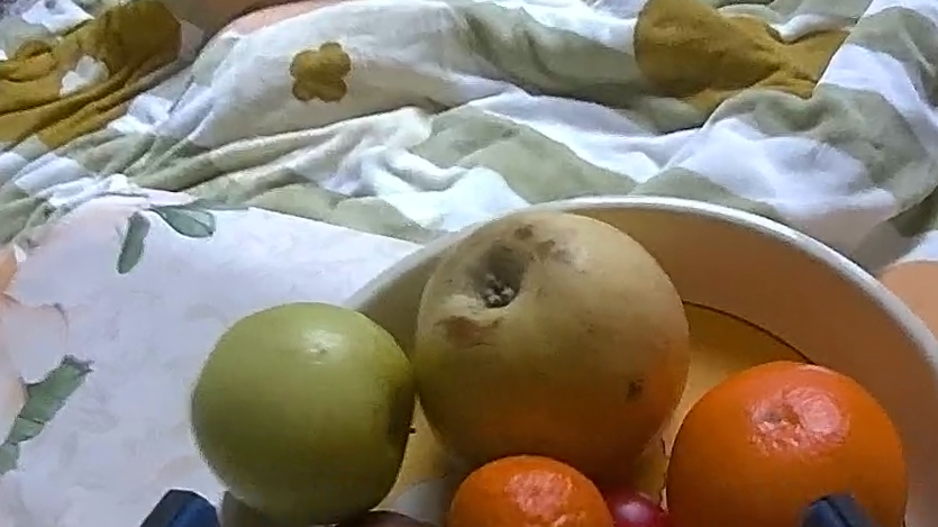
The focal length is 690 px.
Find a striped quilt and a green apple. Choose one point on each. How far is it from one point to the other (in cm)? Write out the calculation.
Striped quilt: pixel (406, 37), depth ≈ 60.9 cm
Green apple: pixel (307, 392), depth ≈ 14.3 cm
Gap across the image ≈ 27.4 cm
Depth gap = 60.9 − 14.3 = 46.6 cm
Total distance = √(gap across the image² + depth gap²) = √(27.4² + 46.6²) = 54.1 cm
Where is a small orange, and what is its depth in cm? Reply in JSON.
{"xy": [786, 433], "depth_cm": 13.8}
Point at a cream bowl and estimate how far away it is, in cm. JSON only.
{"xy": [743, 265], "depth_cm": 19.5}
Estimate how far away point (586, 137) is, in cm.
54.9
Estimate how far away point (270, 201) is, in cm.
58.5
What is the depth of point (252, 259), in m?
0.277
